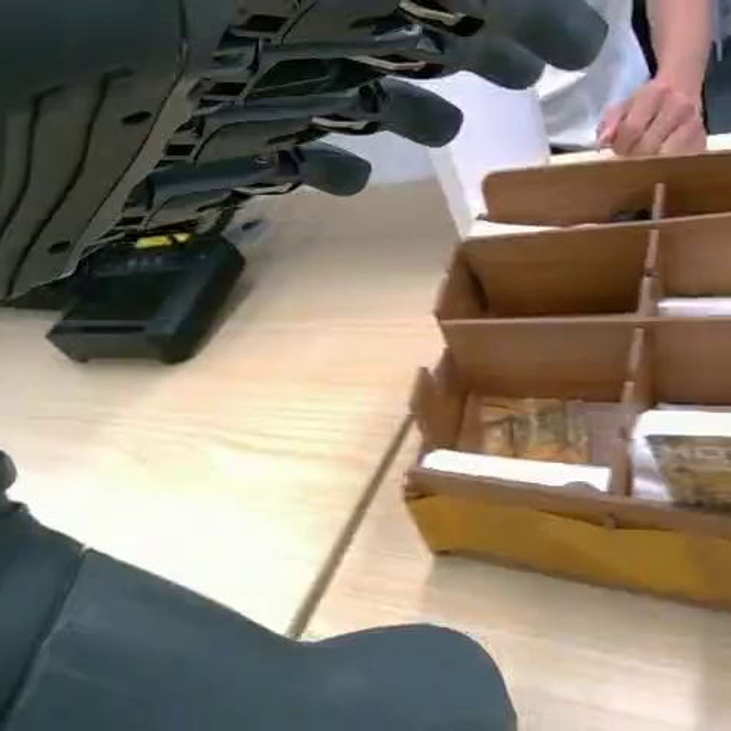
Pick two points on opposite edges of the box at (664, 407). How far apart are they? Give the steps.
Real size ≈ 19.1 cm
Edge pixels: (651, 591), (684, 157)
Apparent size = √((684 - 651)² + (591 - 157)²) = 435 px
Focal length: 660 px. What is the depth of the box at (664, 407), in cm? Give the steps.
Depth = focal length × real size / apparent size = 660 × 19.1 / 435 = 29.0 cm
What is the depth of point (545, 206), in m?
0.334
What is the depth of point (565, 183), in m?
0.322
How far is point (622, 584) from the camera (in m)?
0.293
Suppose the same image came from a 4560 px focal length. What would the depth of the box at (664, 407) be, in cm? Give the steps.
Depth = focal length × real size / apparent size = 4560 × 19.1 / 435 = 200.2 cm
